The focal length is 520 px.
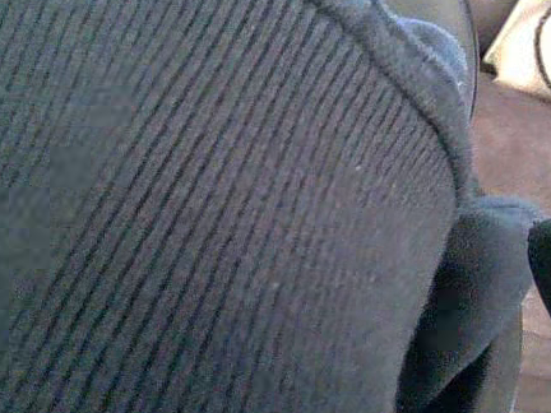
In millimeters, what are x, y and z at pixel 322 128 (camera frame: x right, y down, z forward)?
(5, -9, 59)

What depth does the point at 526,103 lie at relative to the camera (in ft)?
2.464

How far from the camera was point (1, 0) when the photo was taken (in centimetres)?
5.6

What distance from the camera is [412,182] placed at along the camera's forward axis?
0.214 feet

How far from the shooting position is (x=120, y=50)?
56mm

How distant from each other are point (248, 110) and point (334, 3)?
0.053 feet

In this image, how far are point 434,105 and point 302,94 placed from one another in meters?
0.018

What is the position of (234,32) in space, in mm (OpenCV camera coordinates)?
(-5, -19, 57)

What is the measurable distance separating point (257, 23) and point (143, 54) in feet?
0.042

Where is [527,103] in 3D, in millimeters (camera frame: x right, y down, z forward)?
(379, -154, 752)

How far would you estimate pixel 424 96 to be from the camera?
0.063 meters

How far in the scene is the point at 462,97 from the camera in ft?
0.223

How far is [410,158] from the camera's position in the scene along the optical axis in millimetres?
65

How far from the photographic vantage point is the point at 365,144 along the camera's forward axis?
0.201ft

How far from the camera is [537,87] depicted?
0.769 m
